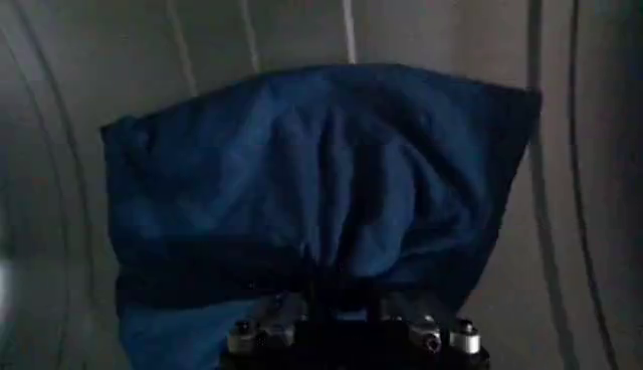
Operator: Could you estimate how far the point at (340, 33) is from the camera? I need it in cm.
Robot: Depth: 16.1 cm.
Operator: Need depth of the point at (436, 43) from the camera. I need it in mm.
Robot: Estimated at 159 mm.
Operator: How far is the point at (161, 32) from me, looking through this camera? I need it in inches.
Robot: Depth: 6.7 in.
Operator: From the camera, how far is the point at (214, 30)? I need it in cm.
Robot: 16.6 cm.
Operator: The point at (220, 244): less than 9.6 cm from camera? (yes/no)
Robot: No
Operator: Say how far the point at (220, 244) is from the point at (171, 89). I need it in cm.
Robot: It comes to 8.6 cm.
